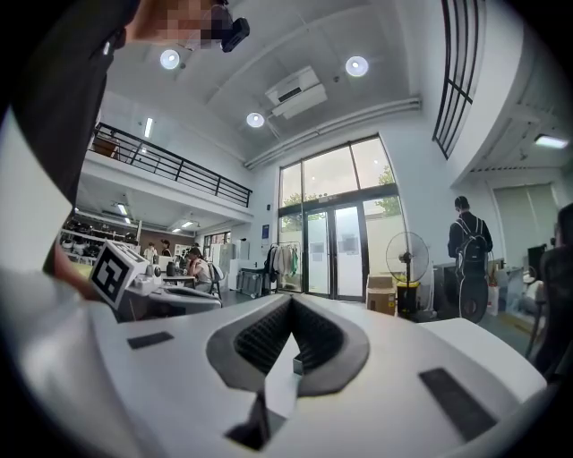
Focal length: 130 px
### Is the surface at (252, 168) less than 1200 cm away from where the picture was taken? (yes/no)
yes

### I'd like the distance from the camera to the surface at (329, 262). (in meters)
3.326 m

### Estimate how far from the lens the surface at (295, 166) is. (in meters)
4.638 m

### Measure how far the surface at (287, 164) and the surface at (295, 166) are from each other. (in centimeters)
31.5 cm

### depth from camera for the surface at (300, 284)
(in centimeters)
366.6 cm

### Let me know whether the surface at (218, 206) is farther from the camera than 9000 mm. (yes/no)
no

